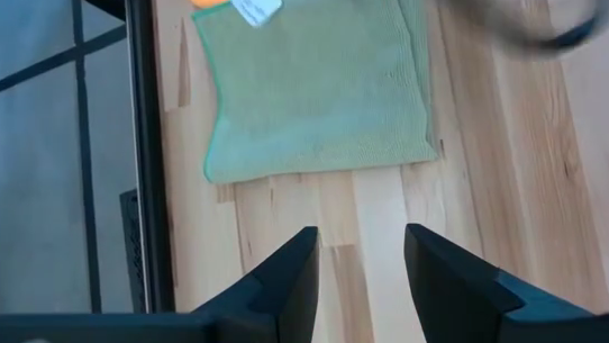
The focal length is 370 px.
Not the pixel distance, the real one: how far is the spot at column 139, row 133 from the green towel at column 317, row 84? Answer in a sentence.
The real-world distance between the spot at column 139, row 133 and the green towel at column 317, row 84 is approximately 8.7 inches.
Not the pixel distance, the real one: how far is the spot at column 602, row 295 from the spot at column 110, row 291? Answer in a sentence.
The real-world distance between the spot at column 602, row 295 and the spot at column 110, row 291 is approximately 74.4 inches.
Not the pixel distance, the real one: how far is the spot at column 357, row 294 from the spot at column 506, row 66? Answer in a sentence.
The real-world distance between the spot at column 357, row 294 and the spot at column 506, row 66 is approximately 8.9 inches.
Not the pixel distance, the real one: how far is the spot at column 426, row 270 from the spot at column 80, row 28? Answer in a sentence.
The real-world distance between the spot at column 426, row 270 and the spot at column 80, row 28 is approximately 89.6 inches.
How much larger is the depth of the spot at column 139, row 133 than that of the spot at column 506, row 66? Answer in a sentence.
The distance from the camera to the spot at column 139, row 133 minus the distance to the spot at column 506, row 66 comes out to 6.1 inches.
Looking at this photo, what's the depth of the green towel at column 317, row 84? Answer in a sentence.
The photo places the green towel at column 317, row 84 at a depth of 13.8 inches.
Depth to the spot at column 110, row 291, please. Answer in a sentence.
The distance from the camera to the spot at column 110, row 291 comes out to 67.1 inches.
does the spot at column 357, row 294 exceed 25 inches in distance from the camera
(Y/N)
N
